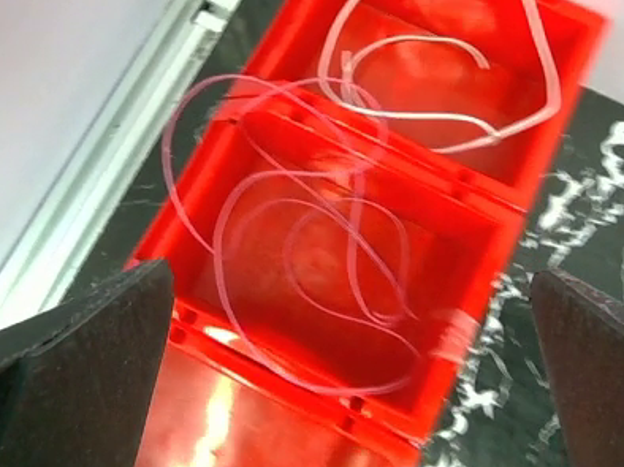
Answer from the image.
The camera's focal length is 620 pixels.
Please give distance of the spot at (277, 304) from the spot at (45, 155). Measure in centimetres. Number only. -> 18
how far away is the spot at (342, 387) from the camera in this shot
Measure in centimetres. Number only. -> 29
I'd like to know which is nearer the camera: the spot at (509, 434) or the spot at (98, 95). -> spot at (509, 434)
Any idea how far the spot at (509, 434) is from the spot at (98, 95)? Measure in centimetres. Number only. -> 34
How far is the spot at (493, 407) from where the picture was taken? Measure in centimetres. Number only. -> 36
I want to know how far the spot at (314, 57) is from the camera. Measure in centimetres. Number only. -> 39
